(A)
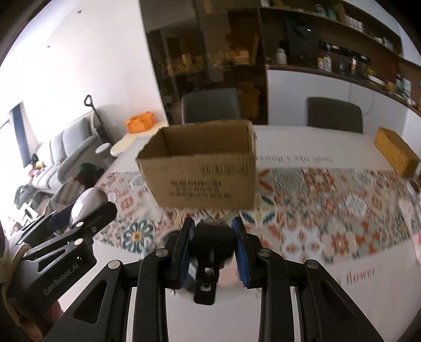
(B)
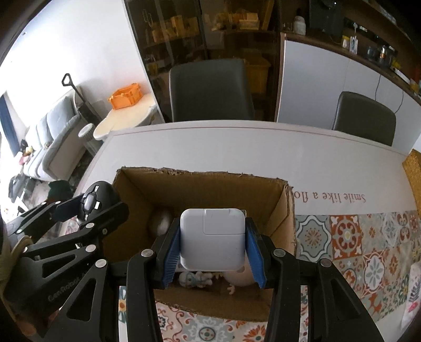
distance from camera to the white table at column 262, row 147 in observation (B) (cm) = 40.3
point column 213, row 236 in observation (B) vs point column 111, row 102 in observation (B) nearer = point column 213, row 236 in observation (B)
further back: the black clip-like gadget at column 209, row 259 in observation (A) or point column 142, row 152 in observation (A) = point column 142, row 152 in observation (A)
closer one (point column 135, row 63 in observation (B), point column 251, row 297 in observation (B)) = point column 251, row 297 in observation (B)
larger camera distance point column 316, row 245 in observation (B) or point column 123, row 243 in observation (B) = point column 316, row 245 in observation (B)
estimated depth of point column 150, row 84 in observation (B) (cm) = 91.5
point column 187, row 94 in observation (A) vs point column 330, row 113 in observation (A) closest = point column 330, row 113 in observation (A)
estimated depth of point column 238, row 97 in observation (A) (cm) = 90.0
